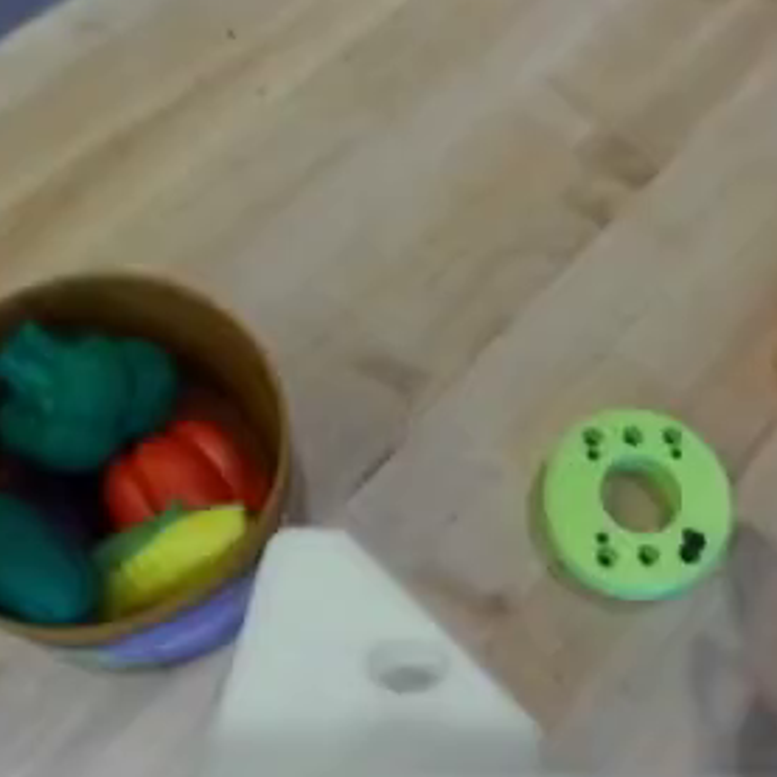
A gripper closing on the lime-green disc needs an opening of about 3.5 inches.
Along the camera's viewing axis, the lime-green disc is 17.8 inches out.
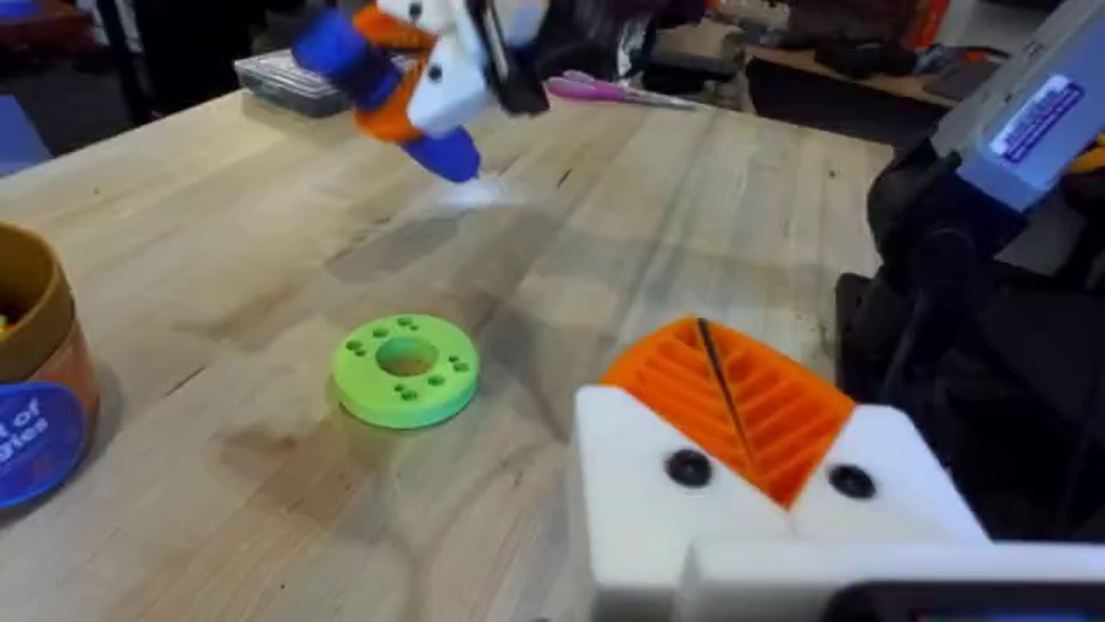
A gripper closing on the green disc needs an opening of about 3.4 inches.
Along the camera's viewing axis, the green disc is 16.0 inches out.
